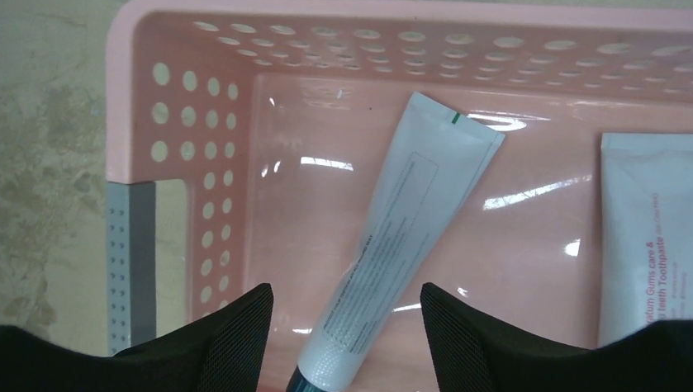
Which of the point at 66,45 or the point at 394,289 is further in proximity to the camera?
the point at 66,45

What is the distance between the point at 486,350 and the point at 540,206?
12.4 centimetres

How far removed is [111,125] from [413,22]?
0.11m

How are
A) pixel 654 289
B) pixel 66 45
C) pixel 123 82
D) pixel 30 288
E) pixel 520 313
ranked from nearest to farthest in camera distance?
pixel 123 82 < pixel 654 289 < pixel 520 313 < pixel 66 45 < pixel 30 288

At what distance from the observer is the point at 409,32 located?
0.11m

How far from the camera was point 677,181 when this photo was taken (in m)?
0.15

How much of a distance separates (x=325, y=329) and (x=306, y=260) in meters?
0.04

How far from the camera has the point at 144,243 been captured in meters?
0.14

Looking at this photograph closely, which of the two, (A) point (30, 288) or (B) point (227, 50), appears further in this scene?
(A) point (30, 288)

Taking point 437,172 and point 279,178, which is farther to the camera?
point 279,178

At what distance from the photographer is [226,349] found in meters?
0.09

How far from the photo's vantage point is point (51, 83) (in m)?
0.23

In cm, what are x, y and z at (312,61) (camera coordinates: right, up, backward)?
(-1.5, 6.1, -16.3)

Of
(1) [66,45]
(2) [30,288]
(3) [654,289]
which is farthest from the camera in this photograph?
(2) [30,288]

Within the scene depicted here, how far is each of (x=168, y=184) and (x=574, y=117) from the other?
229mm

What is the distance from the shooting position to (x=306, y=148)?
19.9cm

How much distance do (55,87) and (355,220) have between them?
212mm

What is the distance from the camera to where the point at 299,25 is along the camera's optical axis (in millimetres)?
118

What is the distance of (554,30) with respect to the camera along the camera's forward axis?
3.86 inches

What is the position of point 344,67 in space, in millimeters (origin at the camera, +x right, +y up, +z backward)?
(-1, 60, -169)

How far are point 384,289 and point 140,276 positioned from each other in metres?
0.10

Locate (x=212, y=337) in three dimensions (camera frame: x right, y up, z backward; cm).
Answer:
(-3.1, -3.3, -8.3)

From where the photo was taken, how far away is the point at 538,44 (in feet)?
0.36
